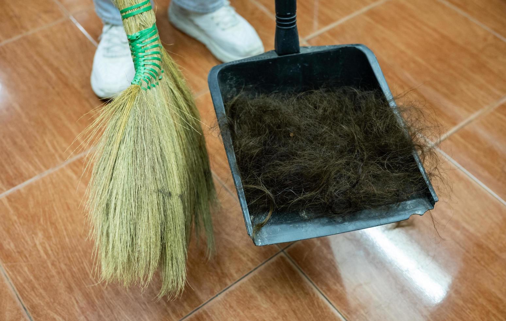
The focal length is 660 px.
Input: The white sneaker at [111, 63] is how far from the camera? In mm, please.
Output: Maybe 1140 millimeters.
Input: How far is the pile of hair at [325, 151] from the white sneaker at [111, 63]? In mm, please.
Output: ~465 millimeters
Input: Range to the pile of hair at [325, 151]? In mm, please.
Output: The pile of hair at [325, 151] sits about 862 millimeters away.
